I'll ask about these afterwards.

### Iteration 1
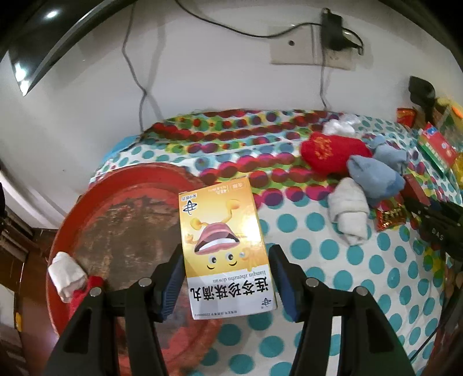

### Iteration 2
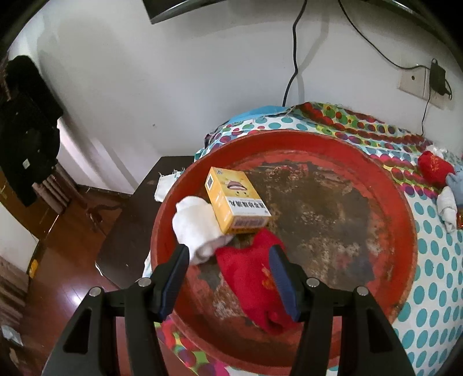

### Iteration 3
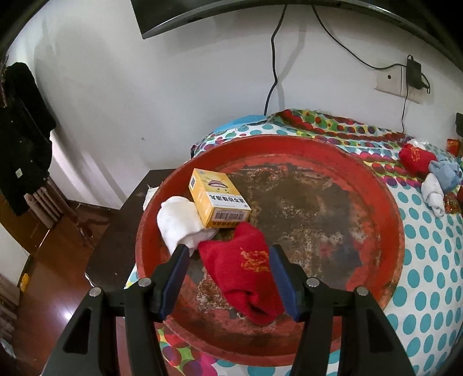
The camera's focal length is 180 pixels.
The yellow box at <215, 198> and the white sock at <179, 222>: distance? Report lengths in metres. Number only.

0.048

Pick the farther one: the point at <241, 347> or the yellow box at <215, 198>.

yellow box at <215, 198>

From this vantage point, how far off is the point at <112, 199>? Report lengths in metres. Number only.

1.065

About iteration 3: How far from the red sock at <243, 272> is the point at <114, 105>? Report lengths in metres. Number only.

0.707

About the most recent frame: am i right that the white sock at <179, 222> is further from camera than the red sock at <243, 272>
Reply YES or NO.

YES

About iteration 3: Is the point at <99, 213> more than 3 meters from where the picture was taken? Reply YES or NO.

NO

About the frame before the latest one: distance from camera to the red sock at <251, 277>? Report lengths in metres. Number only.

0.130

